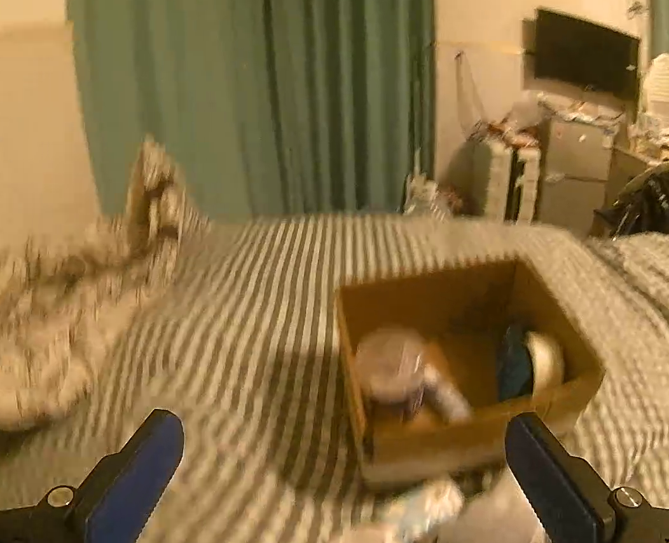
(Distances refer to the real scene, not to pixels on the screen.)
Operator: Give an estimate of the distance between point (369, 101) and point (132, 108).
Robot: Straight line: 155 centimeters.
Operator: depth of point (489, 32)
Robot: 181 centimeters.
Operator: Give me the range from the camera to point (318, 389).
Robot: Looks like 41 centimeters.
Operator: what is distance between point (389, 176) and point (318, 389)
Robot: Close to 209 centimeters.
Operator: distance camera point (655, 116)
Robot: About 167 centimeters.
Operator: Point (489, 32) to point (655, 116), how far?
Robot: I'd say 117 centimeters.
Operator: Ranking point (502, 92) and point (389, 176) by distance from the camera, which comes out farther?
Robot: Point (389, 176), by depth.
